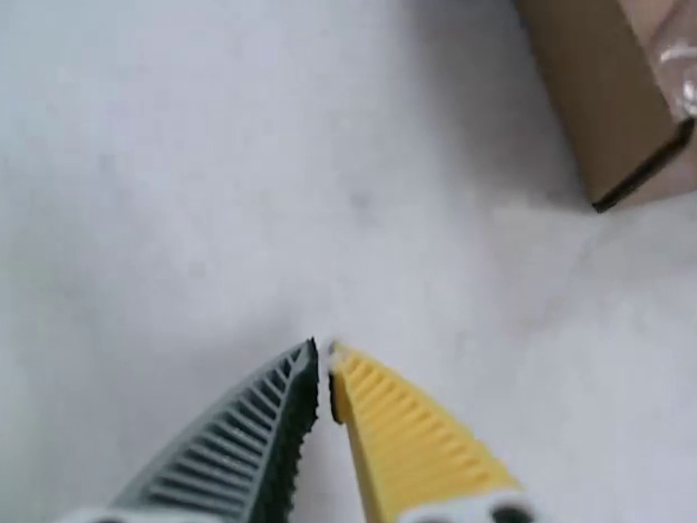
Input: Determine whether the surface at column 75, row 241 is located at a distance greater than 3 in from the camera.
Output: yes
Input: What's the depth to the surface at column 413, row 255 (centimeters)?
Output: Around 14.2 cm.
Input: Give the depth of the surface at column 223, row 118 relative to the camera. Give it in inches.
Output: 6.3 in, roughly.
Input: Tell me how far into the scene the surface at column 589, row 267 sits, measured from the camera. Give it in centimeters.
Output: Its depth is about 13.6 cm.
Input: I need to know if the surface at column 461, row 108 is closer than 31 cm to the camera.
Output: yes
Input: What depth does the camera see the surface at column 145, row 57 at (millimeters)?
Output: 169 mm, roughly.
